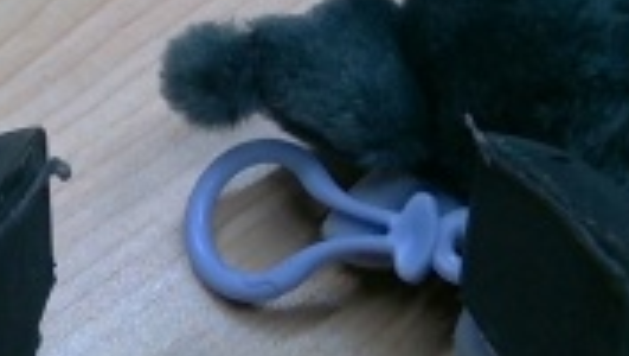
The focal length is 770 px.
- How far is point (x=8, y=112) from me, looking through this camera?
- about 5.7 inches
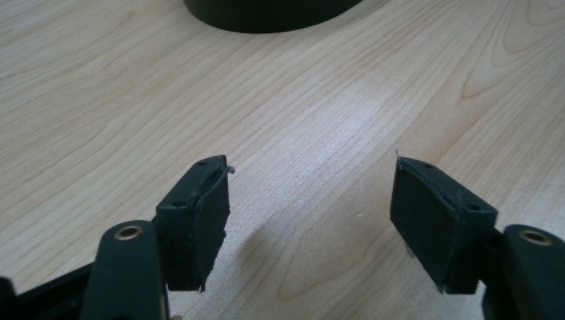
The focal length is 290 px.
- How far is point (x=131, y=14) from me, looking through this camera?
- about 8.5 inches
